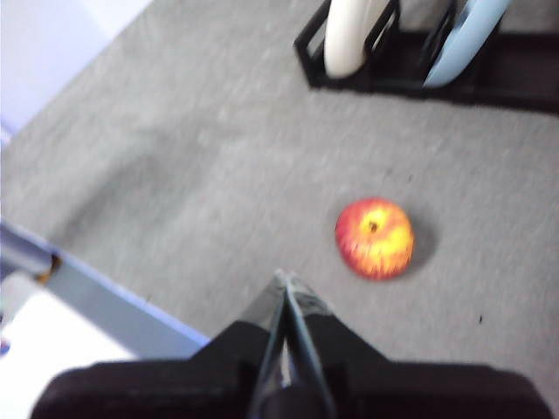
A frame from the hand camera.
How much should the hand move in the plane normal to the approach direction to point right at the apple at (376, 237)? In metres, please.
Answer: The gripper should go 0.077 m right and 0.074 m down.
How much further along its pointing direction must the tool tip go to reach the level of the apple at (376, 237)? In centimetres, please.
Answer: Approx. 19.0 cm.
